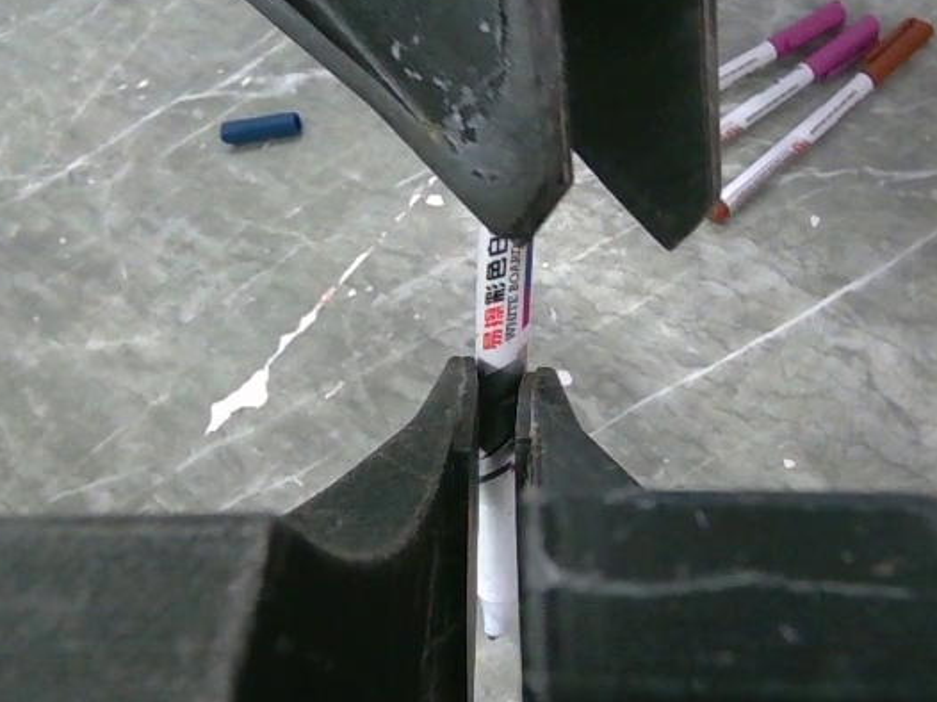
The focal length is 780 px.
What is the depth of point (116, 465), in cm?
35.6
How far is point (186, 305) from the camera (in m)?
0.383
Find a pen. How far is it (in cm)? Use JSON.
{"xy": [902, 43], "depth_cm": 35.7}
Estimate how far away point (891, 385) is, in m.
0.310
